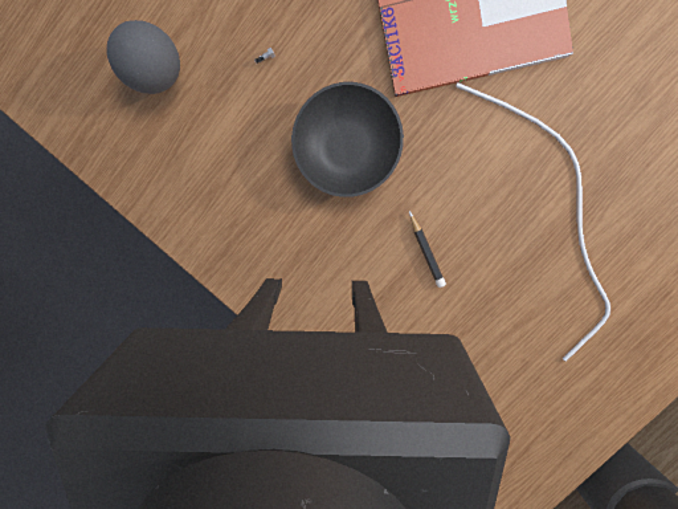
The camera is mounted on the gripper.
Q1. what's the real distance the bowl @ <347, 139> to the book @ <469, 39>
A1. 15.6 centimetres

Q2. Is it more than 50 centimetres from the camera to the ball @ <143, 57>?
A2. no

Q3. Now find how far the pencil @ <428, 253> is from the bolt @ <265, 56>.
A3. 27.3 centimetres

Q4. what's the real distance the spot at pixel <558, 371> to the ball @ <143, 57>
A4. 53.7 centimetres

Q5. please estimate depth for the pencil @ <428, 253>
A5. 40.9 centimetres

